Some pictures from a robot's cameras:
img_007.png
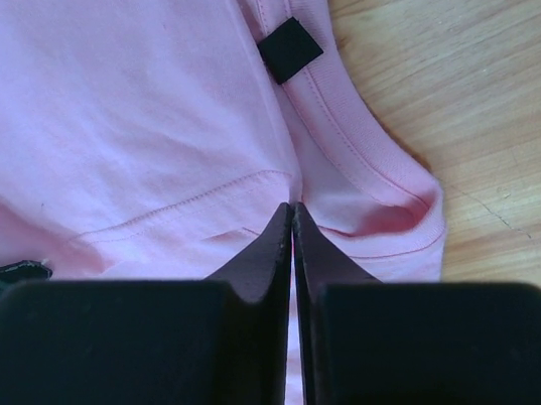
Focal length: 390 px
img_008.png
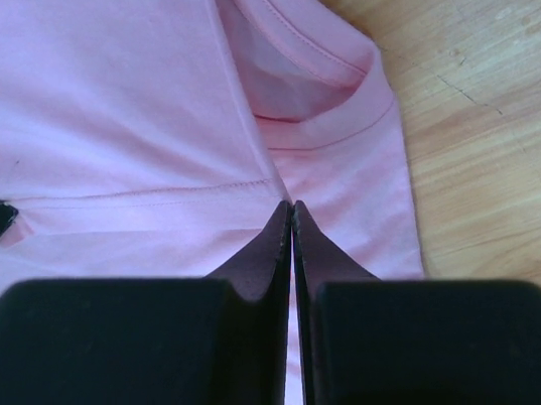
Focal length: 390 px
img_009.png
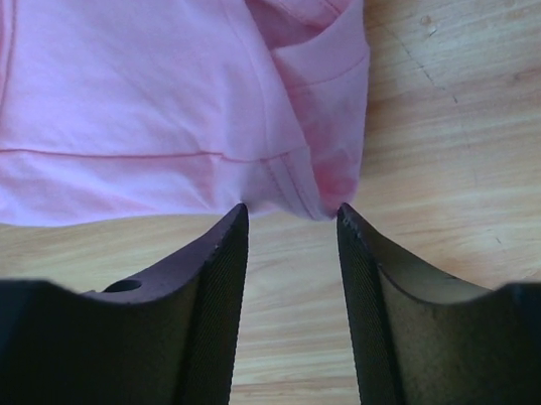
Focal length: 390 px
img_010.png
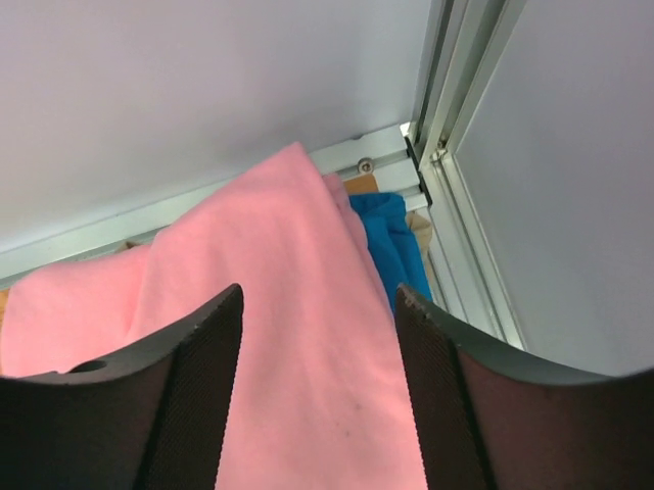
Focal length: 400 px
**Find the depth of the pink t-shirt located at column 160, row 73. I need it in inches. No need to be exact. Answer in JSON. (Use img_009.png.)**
{"result_in": 5}

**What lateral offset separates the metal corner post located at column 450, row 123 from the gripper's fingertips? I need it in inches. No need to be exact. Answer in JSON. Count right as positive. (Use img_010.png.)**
{"right_in": 3}

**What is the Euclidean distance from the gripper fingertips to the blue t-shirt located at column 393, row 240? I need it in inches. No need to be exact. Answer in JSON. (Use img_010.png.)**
{"result_in": 4}

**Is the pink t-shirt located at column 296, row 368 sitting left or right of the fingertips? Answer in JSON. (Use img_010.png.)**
{"result": "left"}

